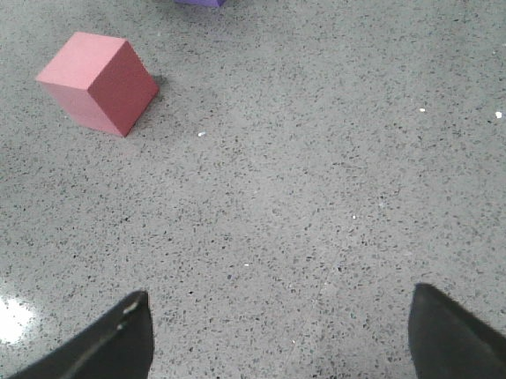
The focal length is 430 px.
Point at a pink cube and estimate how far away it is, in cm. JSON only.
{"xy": [97, 77], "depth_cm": 34.6}
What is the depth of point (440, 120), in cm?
32.9
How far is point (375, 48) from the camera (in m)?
0.381
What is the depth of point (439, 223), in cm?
28.7
